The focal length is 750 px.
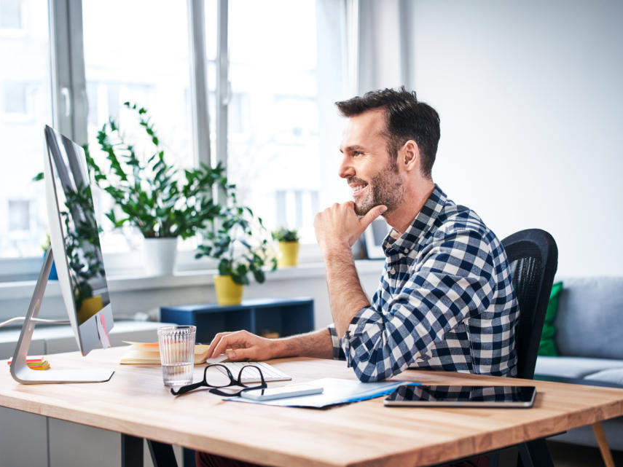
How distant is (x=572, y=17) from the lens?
4143 mm

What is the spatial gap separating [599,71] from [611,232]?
86 cm

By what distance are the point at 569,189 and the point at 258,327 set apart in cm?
185

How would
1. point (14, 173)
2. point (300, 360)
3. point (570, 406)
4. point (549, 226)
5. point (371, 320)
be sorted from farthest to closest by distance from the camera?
point (549, 226) → point (14, 173) → point (300, 360) → point (371, 320) → point (570, 406)

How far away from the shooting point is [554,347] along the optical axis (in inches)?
149

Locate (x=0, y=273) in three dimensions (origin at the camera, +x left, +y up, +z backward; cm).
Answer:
(140, -18, -337)

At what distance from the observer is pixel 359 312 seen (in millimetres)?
1511

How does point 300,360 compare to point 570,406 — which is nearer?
point 570,406

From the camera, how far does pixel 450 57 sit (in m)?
4.70

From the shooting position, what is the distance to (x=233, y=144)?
14.5 feet

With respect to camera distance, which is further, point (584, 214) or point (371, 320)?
point (584, 214)

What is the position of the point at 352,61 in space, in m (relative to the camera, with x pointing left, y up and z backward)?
(-0.27, 1.14, -5.00)

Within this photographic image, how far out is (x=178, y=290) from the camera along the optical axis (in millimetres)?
3820

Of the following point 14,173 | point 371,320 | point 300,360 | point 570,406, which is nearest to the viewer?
point 570,406

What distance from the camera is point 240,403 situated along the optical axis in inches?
49.4

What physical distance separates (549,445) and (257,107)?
2.49 m

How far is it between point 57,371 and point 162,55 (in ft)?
9.11

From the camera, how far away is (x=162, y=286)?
12.2 ft

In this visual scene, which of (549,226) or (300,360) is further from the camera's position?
(549,226)

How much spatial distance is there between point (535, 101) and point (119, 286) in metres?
2.50

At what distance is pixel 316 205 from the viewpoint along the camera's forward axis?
489cm

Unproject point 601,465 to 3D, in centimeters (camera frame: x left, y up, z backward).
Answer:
(-124, -99, -325)

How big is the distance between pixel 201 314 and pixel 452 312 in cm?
239
